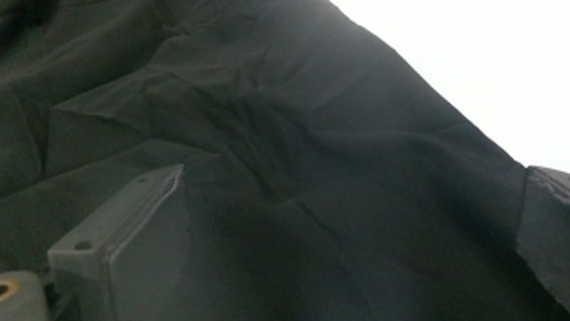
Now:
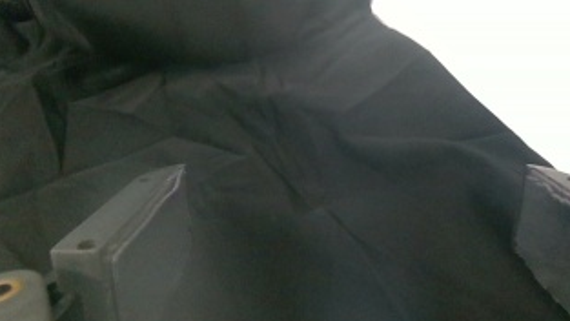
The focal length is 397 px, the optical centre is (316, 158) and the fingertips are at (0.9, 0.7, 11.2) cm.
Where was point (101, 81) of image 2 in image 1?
[82, 87]
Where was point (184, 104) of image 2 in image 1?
[163, 108]
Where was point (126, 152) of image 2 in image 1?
[108, 153]
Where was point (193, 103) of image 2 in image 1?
[171, 107]
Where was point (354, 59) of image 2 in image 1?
[324, 59]
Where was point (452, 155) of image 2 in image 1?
[415, 147]
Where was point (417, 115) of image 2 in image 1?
[383, 111]
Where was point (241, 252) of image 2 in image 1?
[215, 245]
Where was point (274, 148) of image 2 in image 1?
[247, 145]
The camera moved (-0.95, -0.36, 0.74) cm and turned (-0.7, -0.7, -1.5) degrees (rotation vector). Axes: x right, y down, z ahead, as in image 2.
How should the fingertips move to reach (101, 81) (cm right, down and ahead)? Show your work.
Match in image 1: (82, 87)
Lens distortion: small, but there's too little parallax to triangulate reliably
Depth ≈ 19.3 cm
Right of the camera = (x - centre x) × depth / focal length = (101 - 316) × 19.3 / 397 = -10.5 cm
Down from the camera = (y - centre y) × depth / focal length = (81 - 158) × 19.3 / 397 = -3.7 cm
From the fingertips = (right, down, depth) - fingertips = (-10.5, -3.7, 19.3) - (0.9, 0.7, 11.2) = (-11.4, -4.4, 8.1) cm
Would the fingertips close on that exact spot? no
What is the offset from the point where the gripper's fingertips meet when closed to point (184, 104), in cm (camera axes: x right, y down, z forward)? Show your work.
Match in image 1: (163, 108)
Lens distortion: small, but there's too little parallax to triangulate reliably
Depth ≈ 17.5 cm
Right of the camera = (x - centre x) × depth / focal length = (184 - 316) × 17.5 / 397 = -5.8 cm
Down from the camera = (y - centre y) × depth / focal length = (104 - 158) × 17.5 / 397 = -2.4 cm
From the fingertips = (right, down, depth) - fingertips = (-5.8, -2.4, 17.5) - (0.9, 0.7, 11.2) = (-6.7, -3.1, 6.3) cm
Would the fingertips close on that exact spot? no
